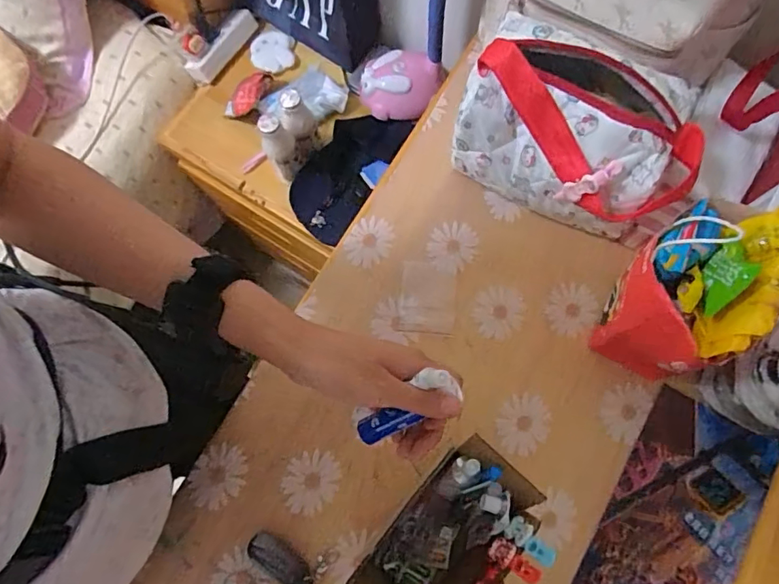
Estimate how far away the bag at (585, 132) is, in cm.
47.9
